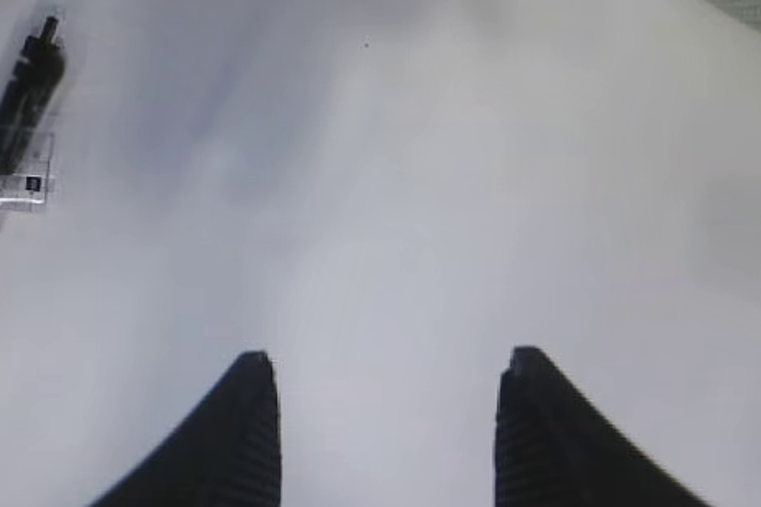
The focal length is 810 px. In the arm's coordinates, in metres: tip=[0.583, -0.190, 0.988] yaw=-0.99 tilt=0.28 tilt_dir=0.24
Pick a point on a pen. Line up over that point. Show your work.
Pen: pixel (38, 68)
Spot straight below the gripper: (328, 187)
Error right in the picture ≈ -0.102 m
Error up in the picture ≈ 0.045 m
Picture right, in the arm's axes = (cos(yaw), sin(yaw)) = (cos(-0.99), sin(-0.99)) = (0.549, -0.836)
Picture up, in the arm's axes = (-sin(yaw), cos(yaw)) = (0.836, 0.549)
Move = error right × picture right + error up × picture up = -0.102 × (0.549, -0.836) + 0.045 × (0.836, 0.549) = (-0.018, 0.110) m
New position = tip + move = (0.583, -0.190) + (-0.018, 0.110) = (0.565, -0.080) m
Distance to move = √((-0.018)² + 0.110²) = 0.111 m
Already lined up (within 0.02 m)? 0.111 ≥ 0.02, so no
